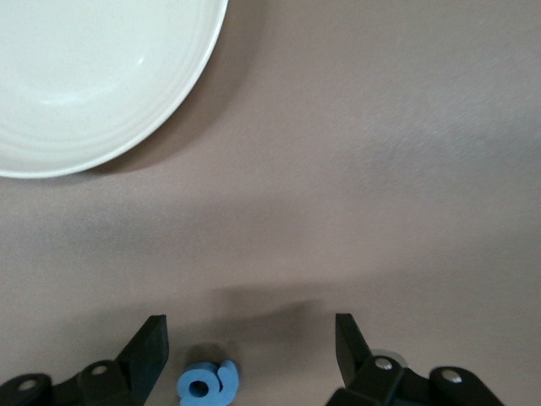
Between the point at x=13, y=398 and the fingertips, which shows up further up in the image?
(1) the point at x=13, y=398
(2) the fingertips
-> (2) the fingertips
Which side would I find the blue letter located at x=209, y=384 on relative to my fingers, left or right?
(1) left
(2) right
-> (1) left
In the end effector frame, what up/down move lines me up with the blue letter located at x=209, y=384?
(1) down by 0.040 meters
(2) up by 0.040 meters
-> (1) down by 0.040 meters
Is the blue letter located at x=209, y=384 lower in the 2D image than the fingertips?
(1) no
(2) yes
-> (2) yes
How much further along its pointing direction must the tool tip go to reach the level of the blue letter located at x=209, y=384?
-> 0.010 meters.
